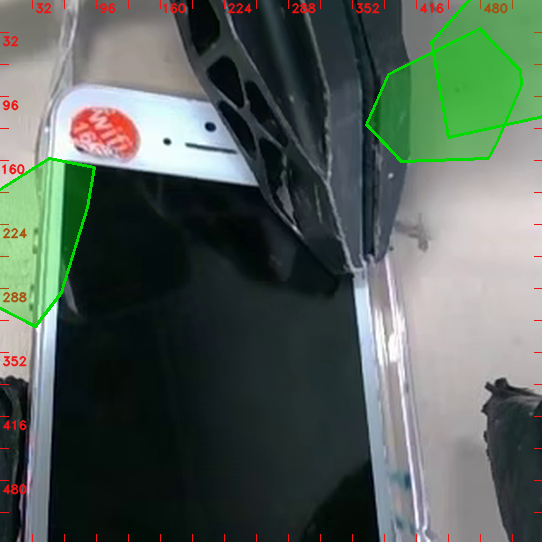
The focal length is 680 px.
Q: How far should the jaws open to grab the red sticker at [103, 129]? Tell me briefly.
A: About 0.5 inches, judging by the image.
